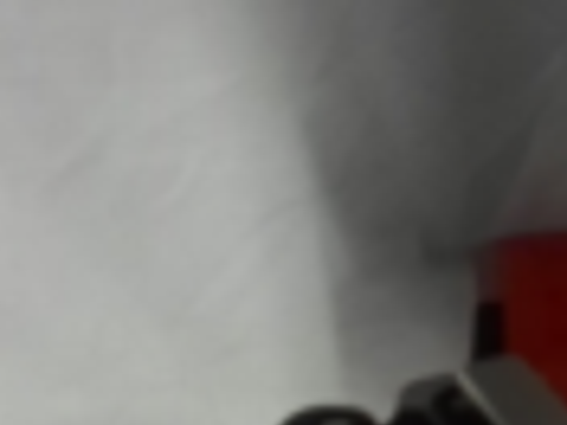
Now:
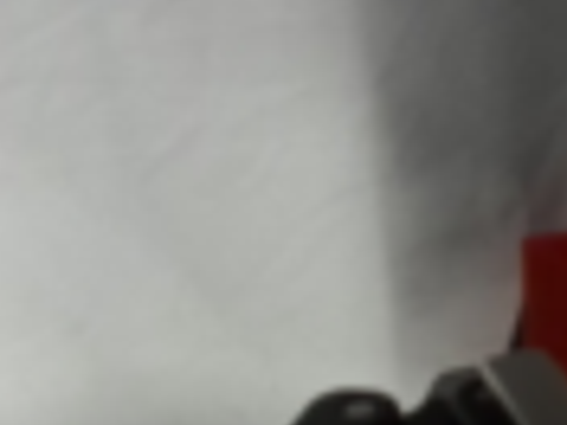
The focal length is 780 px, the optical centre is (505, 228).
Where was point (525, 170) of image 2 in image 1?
[486, 174]
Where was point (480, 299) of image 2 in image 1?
[442, 321]
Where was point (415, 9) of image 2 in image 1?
out of view
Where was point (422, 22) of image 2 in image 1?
[356, 7]
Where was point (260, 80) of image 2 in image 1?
[169, 82]
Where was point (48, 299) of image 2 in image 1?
out of view
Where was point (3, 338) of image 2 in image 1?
out of view
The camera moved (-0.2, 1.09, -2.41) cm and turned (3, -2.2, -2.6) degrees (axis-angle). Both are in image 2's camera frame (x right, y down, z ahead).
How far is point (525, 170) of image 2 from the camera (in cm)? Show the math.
Same point in image 1: (486, 174)
Lens distortion: small
Without the rotation = (486, 174) rotated by (-3, 2.2, 2.6) degrees = (517, 215)
Shift in y = 215 - 170 = 45 px
Pixels from centre = 215 - 228 = -13 px
Depth = (focal length * move down - pixels from centre * move ahead) / shift = (780 * 1.09 - (-13) * (-2.41)) / 45 = (850.2 - 31.33) / 45 = 818.87 / 45 = 18.2 cm
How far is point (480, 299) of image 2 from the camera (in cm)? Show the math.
Same point in image 1: (442, 321)
Lens distortion: small
Without the rotation = (442, 321) rotated by (-3, 2.2, 2.6) degrees = (467, 360)
Shift in y = 360 - 299 = 61 px
Pixels from centre = 360 - 228 = 132 px
Depth = (focal length * move down - pixels from centre * move ahead) / shift = (780 * 1.09 - 132 * (-2.41)) / 61 = (850.2 - (-318.12)) / 61 = 1168.32 / 61 = 19.2 cm
